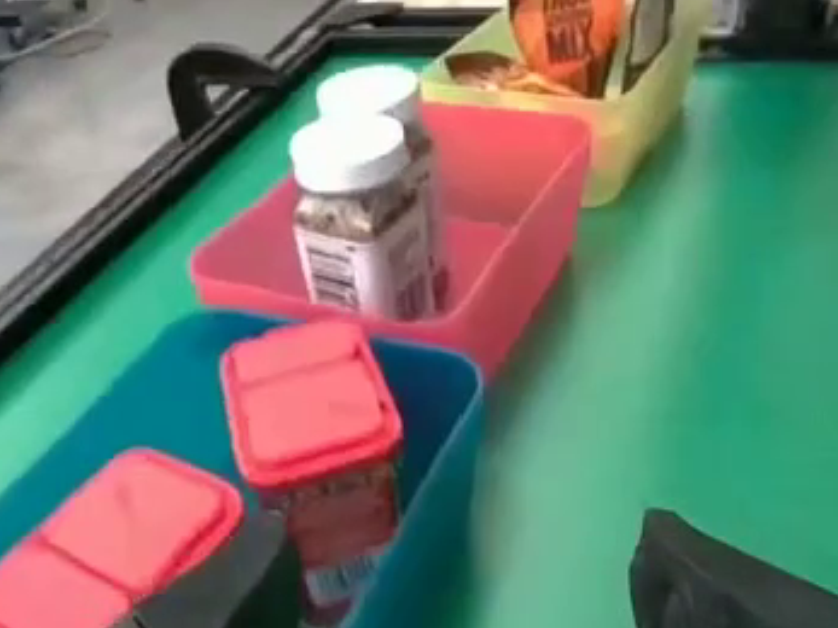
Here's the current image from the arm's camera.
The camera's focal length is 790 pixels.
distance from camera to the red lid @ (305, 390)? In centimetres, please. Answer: 24.8
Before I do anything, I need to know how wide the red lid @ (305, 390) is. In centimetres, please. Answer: 5.0
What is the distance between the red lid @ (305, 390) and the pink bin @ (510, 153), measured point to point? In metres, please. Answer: 0.274
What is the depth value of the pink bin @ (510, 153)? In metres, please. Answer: 0.458
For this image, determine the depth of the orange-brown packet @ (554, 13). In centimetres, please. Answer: 56.9
